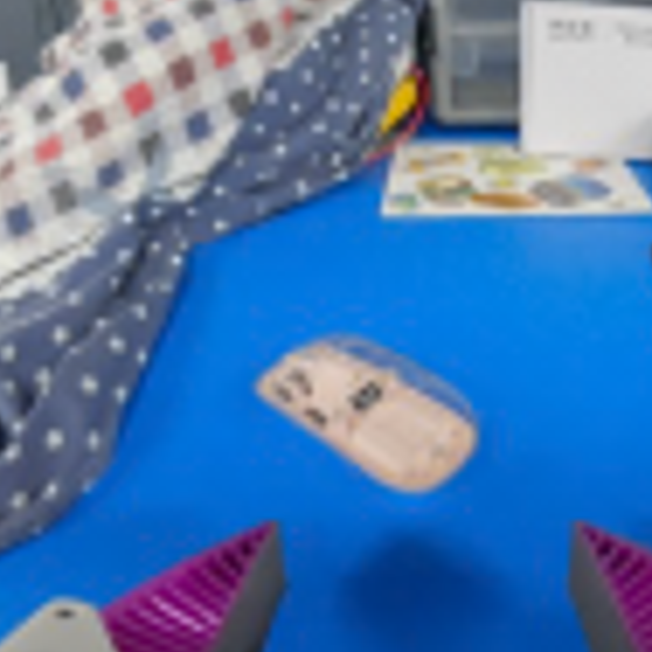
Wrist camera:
Along the viewing direction, how far away is the dark blue dotted fabric at (3, 384) in cm? Don't use digits. It may not be in the frame, in which case answer "N/A".
=> Twenty-eight centimetres.
Looking at this photo, would you say the surface at (128, 163) is nearer to the camera than the surface at (135, 315)?
=> No.
